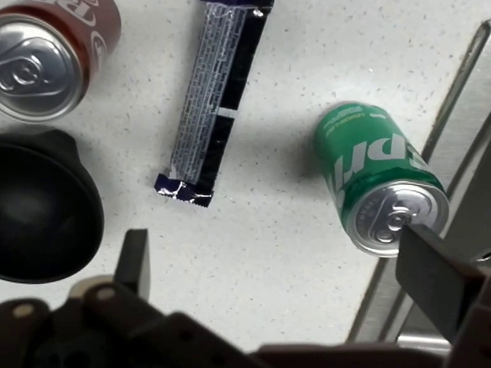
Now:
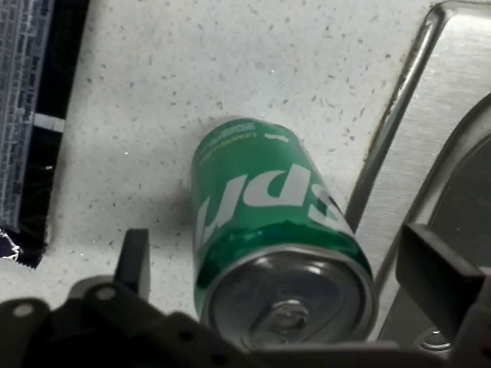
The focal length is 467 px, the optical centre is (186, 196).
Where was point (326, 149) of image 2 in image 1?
[406, 119]
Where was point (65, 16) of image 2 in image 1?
[245, 47]
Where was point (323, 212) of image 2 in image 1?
[416, 161]
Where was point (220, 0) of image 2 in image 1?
[338, 27]
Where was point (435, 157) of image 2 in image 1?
[483, 122]
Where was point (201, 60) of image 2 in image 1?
[323, 66]
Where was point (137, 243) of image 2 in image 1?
on the gripper
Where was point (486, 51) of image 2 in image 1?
out of view
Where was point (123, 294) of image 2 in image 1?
on the gripper
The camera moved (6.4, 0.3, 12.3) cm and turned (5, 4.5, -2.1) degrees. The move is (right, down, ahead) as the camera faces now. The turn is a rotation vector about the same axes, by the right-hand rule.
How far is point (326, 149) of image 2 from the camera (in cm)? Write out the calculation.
In image 1: (406, 119)
Lens distortion: small
Without the rotation = (406, 119) rotated by (-5, -4.5, 2.1) degrees = (363, 169)
Shift in x = 363 - 326 = 37 px
Pixels from centre = 363 - 186 = 177 px
Depth = (focal length · move right - pixels from centre · move ahead) / shift = (467 · 6.4 - 177 · 12.3) / 37 = (2988.8 - 2177.1) / 37 = 811.7 / 37 = 21.9 cm
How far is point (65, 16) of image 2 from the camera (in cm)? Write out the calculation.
In image 1: (245, 47)
Lens distortion: small
Without the rotation = (245, 47) rotated by (-5, -4.5, 2.1) degrees = (212, 93)
Shift in x = 212 - 65 = 147 px
Pixels from centre = 212 - 186 = 26 px
Depth = (focal length · move right - pixels from centre · move ahead) / shift = (467 · 6.4 - 26 · 12.3) / 147 = (2988.8 - 319.8) / 147 = 2669 / 147 = 18.2 cm
